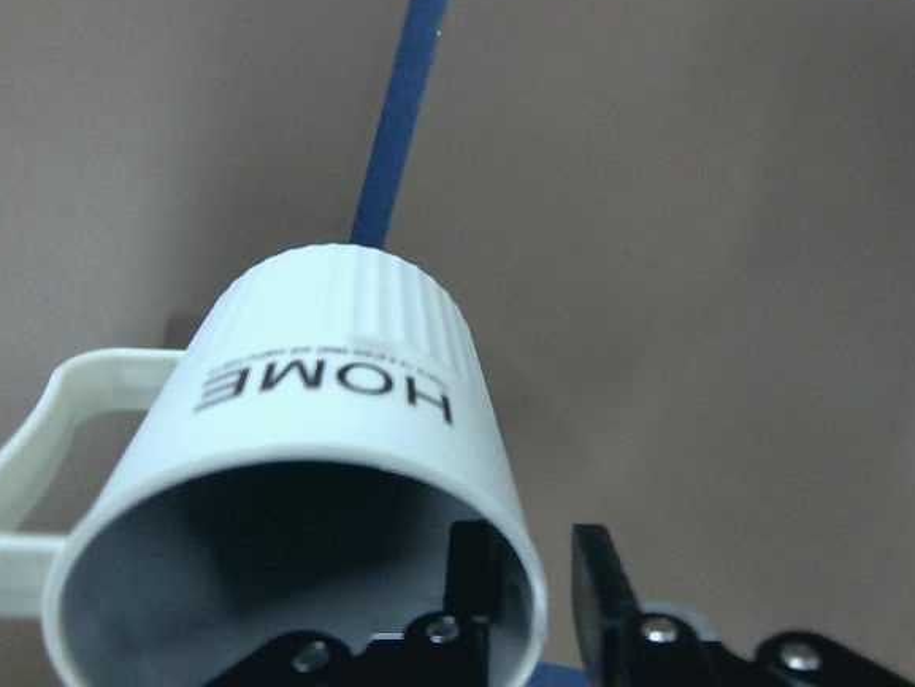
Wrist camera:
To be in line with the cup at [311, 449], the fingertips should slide 4 cm left.
